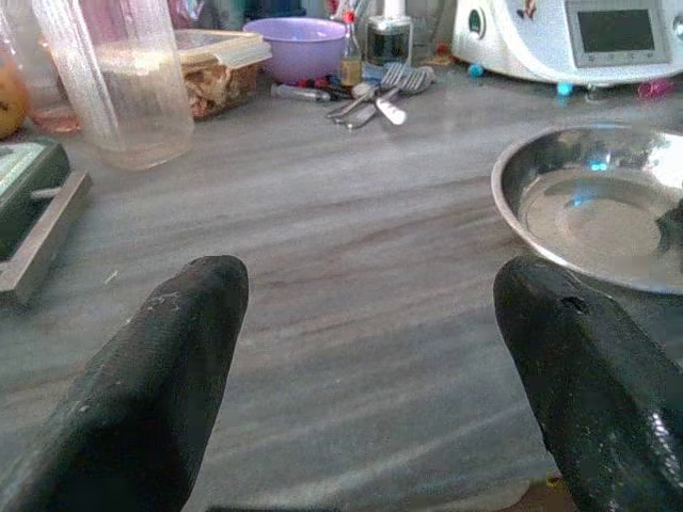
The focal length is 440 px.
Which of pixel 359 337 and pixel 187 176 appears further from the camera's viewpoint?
pixel 187 176

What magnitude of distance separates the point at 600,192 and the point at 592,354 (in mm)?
267

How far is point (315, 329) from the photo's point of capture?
19.5 cm

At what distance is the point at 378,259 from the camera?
0.782 feet

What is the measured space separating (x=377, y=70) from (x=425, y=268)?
41.5 centimetres

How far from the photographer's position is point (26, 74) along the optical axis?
413 millimetres

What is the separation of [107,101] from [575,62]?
1.573 feet

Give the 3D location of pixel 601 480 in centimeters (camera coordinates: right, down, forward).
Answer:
(3.8, 3.3, 6.4)

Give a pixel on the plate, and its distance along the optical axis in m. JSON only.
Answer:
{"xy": [597, 213], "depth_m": 0.269}

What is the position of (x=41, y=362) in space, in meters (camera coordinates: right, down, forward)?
(-0.129, 0.046, 0.183)

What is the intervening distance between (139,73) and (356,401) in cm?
29.2

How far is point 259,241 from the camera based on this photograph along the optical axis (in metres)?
0.256

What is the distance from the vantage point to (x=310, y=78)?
525 millimetres

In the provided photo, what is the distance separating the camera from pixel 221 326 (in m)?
0.083

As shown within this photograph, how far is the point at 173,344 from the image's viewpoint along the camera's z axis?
6.4 centimetres

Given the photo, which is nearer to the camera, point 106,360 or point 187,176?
point 106,360

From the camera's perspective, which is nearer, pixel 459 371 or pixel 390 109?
pixel 459 371

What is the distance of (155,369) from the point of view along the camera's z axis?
2.35 inches
